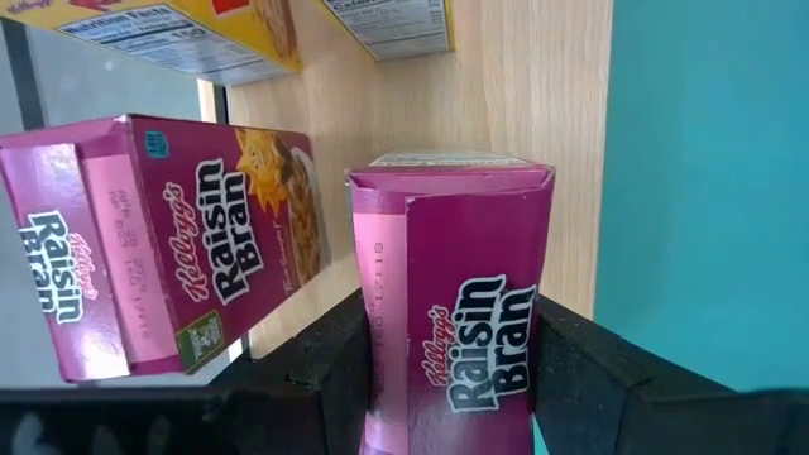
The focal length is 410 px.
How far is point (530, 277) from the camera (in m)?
0.080
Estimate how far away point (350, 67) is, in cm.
20.9
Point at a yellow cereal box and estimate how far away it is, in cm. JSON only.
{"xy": [400, 27], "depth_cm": 15.6}
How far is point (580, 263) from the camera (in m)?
0.214
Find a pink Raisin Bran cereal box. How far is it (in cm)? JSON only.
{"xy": [167, 210], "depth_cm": 11.3}
